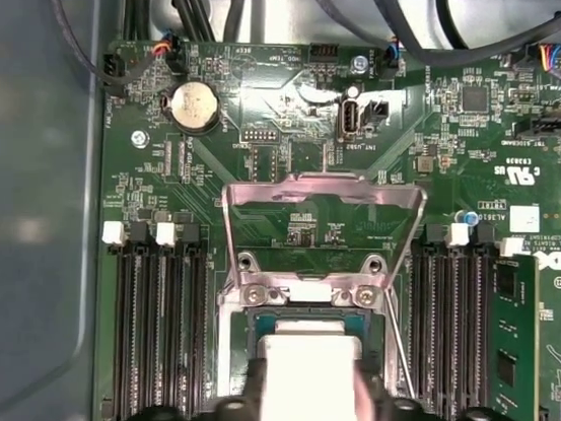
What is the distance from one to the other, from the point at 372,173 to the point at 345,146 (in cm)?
1.7

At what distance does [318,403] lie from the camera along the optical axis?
6.05 inches

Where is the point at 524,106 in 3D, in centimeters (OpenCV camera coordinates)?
(11.0, -4.7, 17.6)

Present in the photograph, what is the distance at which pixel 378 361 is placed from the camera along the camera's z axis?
16.9 cm

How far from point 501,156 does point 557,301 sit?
0.225 ft

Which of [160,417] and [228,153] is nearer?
[160,417]

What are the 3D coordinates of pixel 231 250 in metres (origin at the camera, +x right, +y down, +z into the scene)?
(-0.020, 0.017, 0.170)

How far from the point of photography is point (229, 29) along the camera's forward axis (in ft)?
0.624

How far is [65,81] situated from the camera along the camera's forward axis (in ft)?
0.488

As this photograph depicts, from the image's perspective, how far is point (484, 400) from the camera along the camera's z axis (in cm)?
16.6

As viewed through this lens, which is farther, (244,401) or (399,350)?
(399,350)

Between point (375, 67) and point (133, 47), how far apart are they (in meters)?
0.107

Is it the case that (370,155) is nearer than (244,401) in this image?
No

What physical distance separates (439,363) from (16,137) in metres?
0.178

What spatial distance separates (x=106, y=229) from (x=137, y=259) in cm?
2.0

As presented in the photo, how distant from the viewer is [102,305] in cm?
17.0

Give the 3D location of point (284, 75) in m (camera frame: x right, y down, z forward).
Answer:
(0.002, -0.059, 0.176)

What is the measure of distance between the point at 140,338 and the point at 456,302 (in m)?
0.134

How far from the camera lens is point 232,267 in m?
0.169

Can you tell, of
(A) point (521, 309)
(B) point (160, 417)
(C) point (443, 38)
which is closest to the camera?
(B) point (160, 417)

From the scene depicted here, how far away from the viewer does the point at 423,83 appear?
6.96 inches

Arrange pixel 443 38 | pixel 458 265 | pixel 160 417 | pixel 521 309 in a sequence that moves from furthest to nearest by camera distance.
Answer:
pixel 443 38, pixel 458 265, pixel 521 309, pixel 160 417

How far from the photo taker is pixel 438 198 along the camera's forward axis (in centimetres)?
17.5
